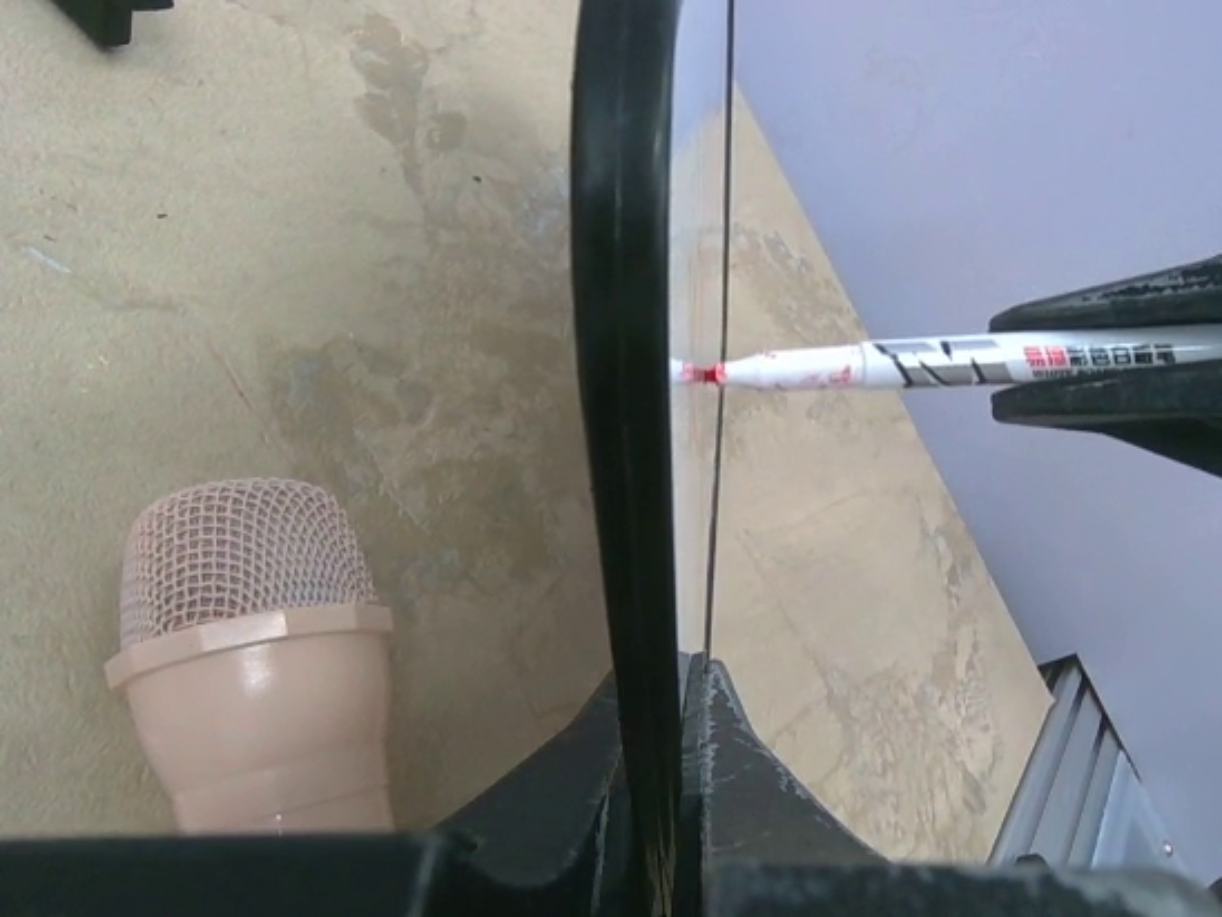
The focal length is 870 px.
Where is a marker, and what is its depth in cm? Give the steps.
Location: (997, 358)
Edge pixels: (1005, 332), (1008, 385)
Size in the image = sqrt((1008 - 1005)^2 + (385 - 332)^2) = 53 px
True size: about 1.1 cm
Depth = focal length * true size / size in the image = 870 * 1.1 / 53 = 18.1 cm
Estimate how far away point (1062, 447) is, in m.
0.538
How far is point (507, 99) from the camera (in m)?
0.341
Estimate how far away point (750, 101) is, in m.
0.555
